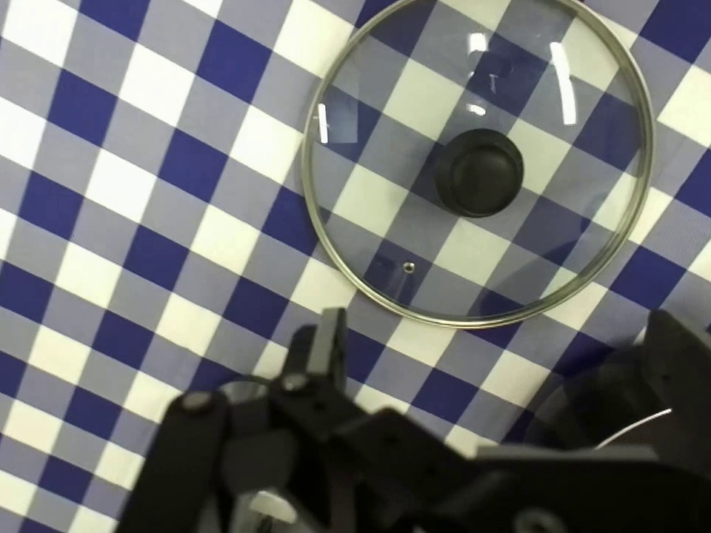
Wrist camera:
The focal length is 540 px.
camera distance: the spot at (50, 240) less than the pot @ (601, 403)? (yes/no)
No
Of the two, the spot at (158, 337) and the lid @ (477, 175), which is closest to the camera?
Pretty sure it's the lid @ (477, 175).
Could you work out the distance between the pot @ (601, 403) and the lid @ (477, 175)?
approx 19.1 centimetres
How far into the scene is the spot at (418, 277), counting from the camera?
43.5 centimetres or so.
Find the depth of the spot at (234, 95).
About 40.9 centimetres from the camera.
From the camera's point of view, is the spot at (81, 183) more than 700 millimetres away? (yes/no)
No
